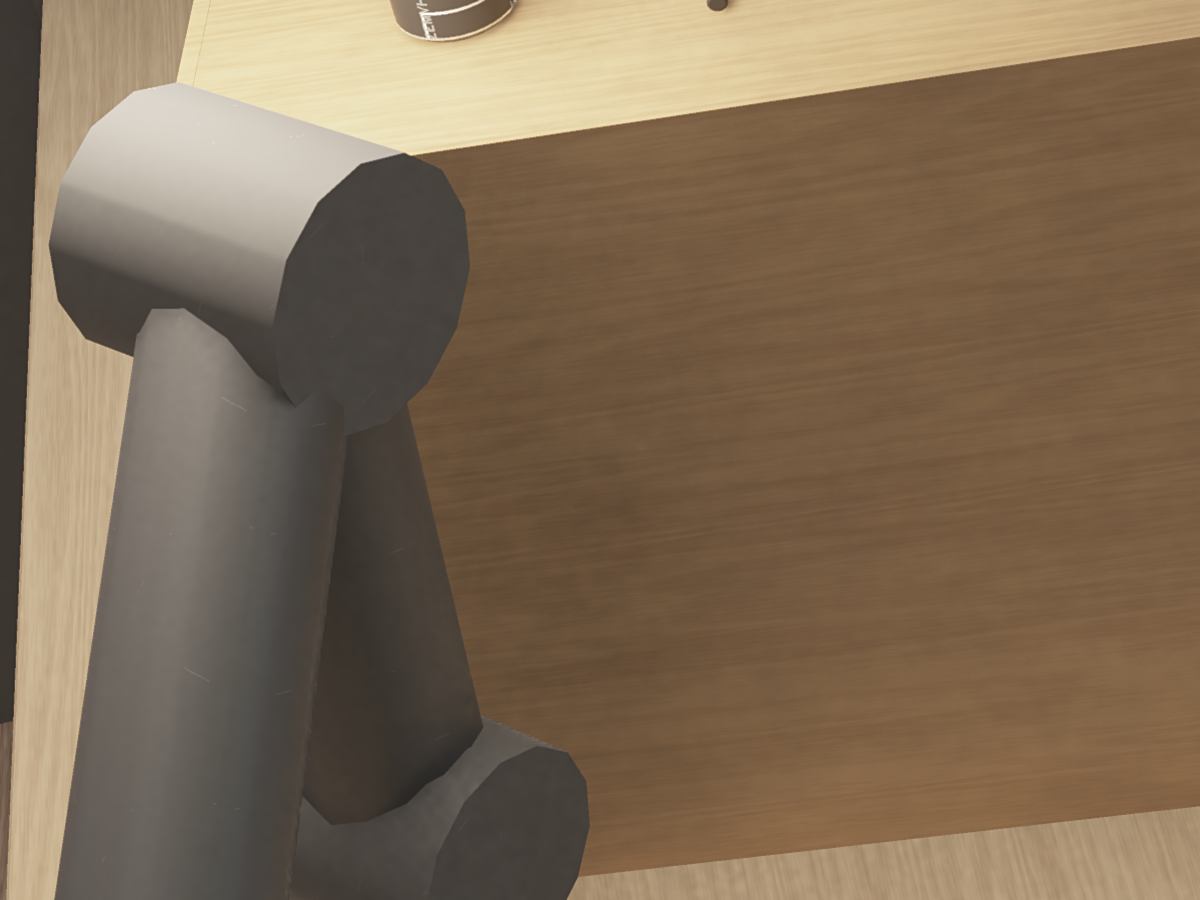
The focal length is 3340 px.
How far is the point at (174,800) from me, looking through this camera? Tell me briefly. Somewhere near 3.7 ft.
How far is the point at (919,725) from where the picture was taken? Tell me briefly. 5.0 ft or so.
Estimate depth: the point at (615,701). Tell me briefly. Maybe 5.0 ft.
